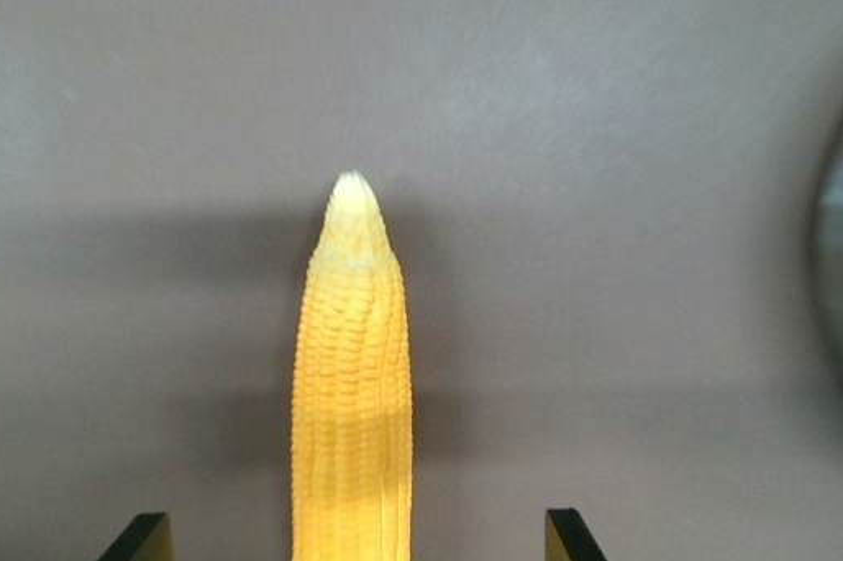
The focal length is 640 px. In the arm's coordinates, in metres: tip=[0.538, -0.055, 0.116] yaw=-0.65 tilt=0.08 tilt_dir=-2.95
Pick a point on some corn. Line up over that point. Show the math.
Corn: pixel (355, 419)
Spot straight below the gripper: (383, 409)
Offset right in the picture ≈ -0.010 m
Offset up in the picture ≈ -0.003 m
Picture right, in the arm's axes = (cos(yaw), sin(yaw)) = (cos(-0.65), sin(-0.65)) = (0.796, -0.605)
Picture up, in the arm's axes = (-sin(yaw), cos(yaw)) = (0.605, 0.796)
Move = offset right × picture right + offset up × picture up = -0.010 × (0.796, -0.605) + (-0.003) × (0.605, 0.796) = (-0.010, 0.004) m
Goal = tip + move = (0.538, -0.055) + (-0.010, 0.004) = (0.528, -0.051) m
Length of the move = √((-0.010)² + 0.004²) = 0.011 m
Lined up already (within 0.02 m)? 0.011 < 0.02, so yes
